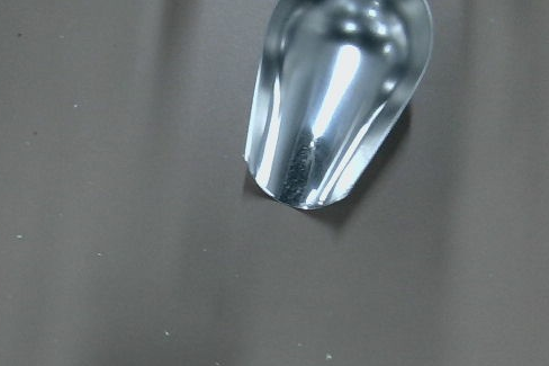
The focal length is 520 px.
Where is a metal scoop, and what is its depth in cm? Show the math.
Pixel: (349, 43)
Endpoints: (259, 74), (405, 105)
Apparent size = √((405 − 259)² + (105 − 74)²) = 149 px
True size ≈ 9.1 cm
Distance = focal length × true size / apparent size = 520 × 9.1 / 149 = 31.8 cm
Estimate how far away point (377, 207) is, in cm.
33.2
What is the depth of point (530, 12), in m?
0.340
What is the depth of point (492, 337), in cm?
31.8
